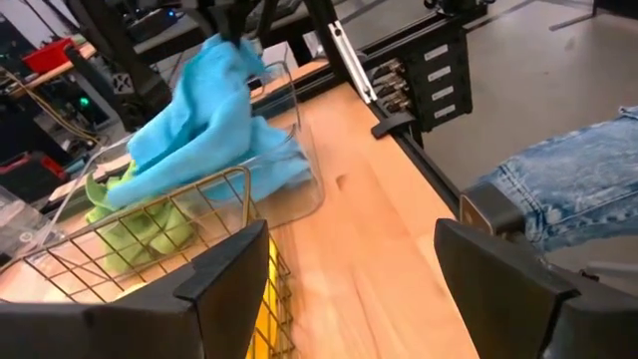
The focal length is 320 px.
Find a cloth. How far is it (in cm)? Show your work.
Location: (568, 179)
Edges: (555, 137), (598, 238)
Apparent size = √((598 - 555)² + (238 - 137)²) = 110 px
True size ≈ 16.9 cm
Depth = focal length × true size / apparent size = 320 × 16.9 / 110 = 49.2 cm
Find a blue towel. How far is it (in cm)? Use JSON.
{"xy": [204, 135], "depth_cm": 34.9}
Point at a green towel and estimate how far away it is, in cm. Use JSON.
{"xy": [138, 254], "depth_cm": 42.5}
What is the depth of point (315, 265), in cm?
33.1
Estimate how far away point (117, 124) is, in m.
4.049
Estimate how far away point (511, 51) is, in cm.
190.6
